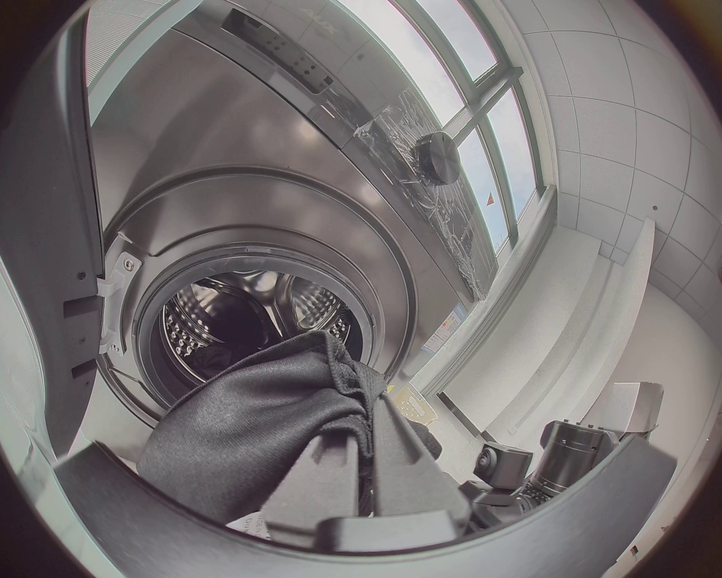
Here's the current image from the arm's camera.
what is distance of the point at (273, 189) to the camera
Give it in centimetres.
Somewhere near 14.6 cm.
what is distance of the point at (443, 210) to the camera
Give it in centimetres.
Somewhere near 21.5 cm.
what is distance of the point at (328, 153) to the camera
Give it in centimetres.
Somewhere near 14.5 cm.
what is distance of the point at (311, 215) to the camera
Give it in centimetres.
Somewhere near 17.1 cm.
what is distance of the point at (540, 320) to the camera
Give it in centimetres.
Somewhere near 175.0 cm.
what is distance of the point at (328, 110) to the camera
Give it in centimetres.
Somewhere near 12.5 cm.
